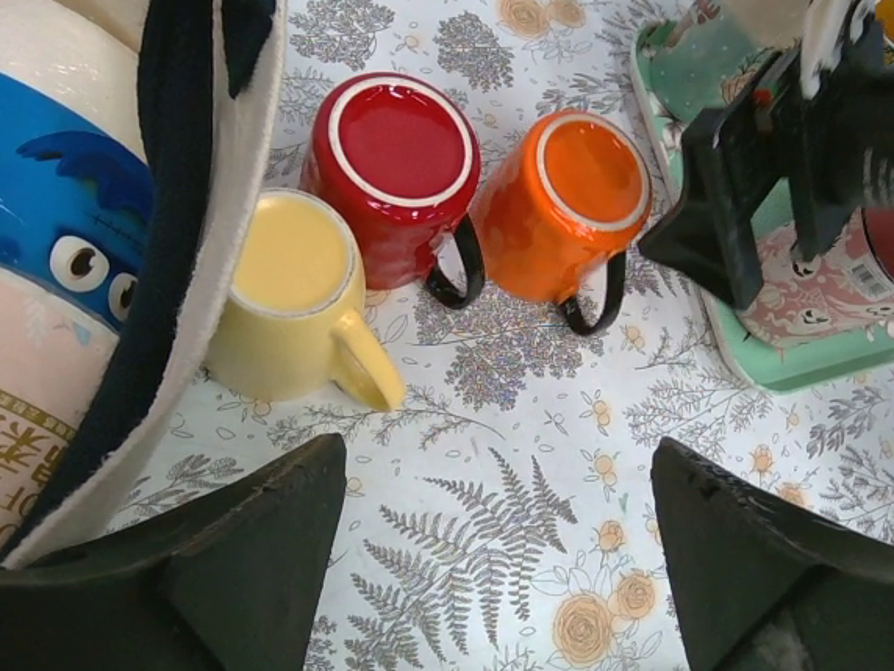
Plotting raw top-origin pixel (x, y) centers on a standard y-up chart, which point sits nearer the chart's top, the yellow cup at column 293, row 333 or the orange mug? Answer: the yellow cup
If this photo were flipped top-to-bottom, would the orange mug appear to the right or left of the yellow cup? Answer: right
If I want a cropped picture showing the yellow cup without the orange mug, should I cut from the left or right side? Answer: right
